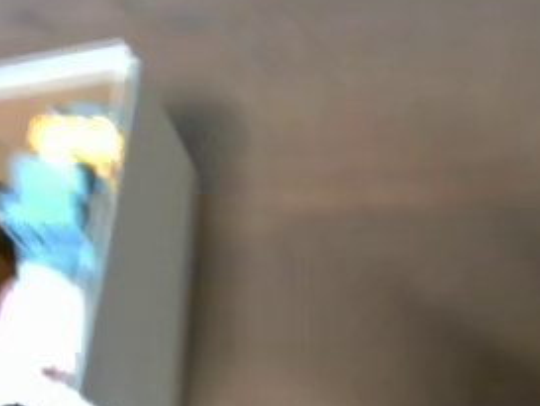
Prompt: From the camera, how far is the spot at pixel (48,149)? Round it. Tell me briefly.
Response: About 34 cm.

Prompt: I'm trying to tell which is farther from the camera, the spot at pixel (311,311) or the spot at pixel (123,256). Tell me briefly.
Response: The spot at pixel (311,311) is the more distant one.

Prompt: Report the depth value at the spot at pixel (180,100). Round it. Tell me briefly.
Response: 47 cm or so.

